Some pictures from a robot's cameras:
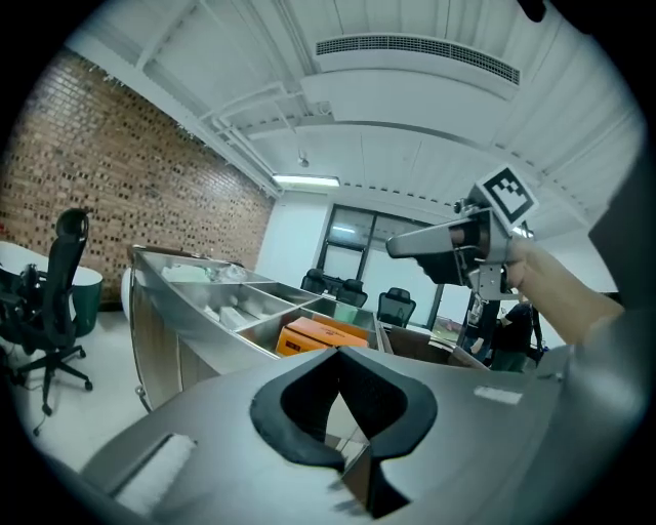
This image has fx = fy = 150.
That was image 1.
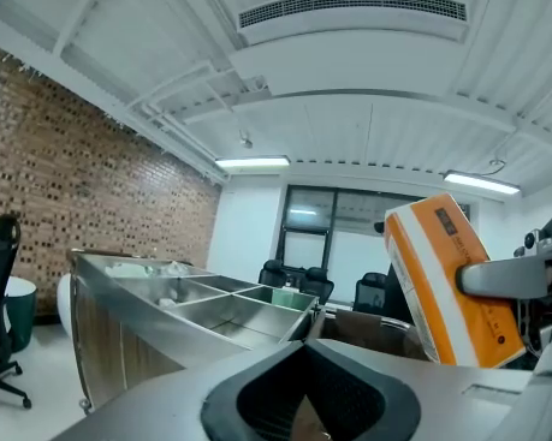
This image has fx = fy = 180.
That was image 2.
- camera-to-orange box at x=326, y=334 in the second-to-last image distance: 0.25m
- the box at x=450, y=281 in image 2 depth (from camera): 0.10m
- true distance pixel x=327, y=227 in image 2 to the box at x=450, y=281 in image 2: 3.10m
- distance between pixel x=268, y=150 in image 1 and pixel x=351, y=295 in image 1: 2.74m
